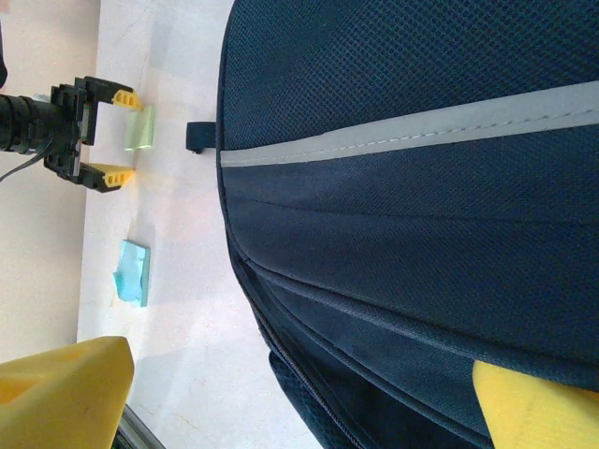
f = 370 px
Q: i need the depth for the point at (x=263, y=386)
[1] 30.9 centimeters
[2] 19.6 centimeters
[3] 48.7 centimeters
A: 1
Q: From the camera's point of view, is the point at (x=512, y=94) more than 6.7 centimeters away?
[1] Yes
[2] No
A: 1
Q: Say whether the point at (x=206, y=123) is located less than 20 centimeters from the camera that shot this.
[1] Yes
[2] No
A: 2
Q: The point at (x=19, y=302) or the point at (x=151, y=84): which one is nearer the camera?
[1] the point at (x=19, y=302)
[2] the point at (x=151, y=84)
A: 2
